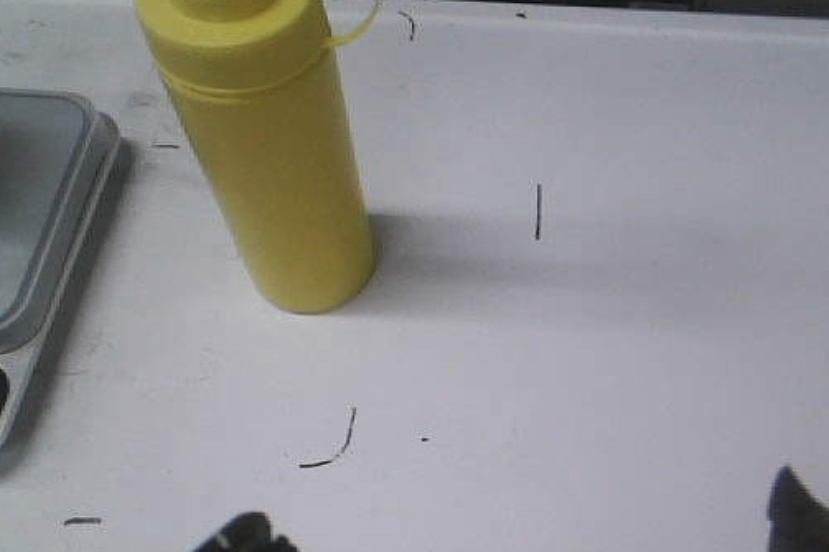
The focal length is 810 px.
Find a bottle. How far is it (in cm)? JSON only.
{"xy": [236, 33], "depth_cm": 26.5}
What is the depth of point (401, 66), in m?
0.493
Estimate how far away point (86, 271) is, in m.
0.409
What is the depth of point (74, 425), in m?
0.369
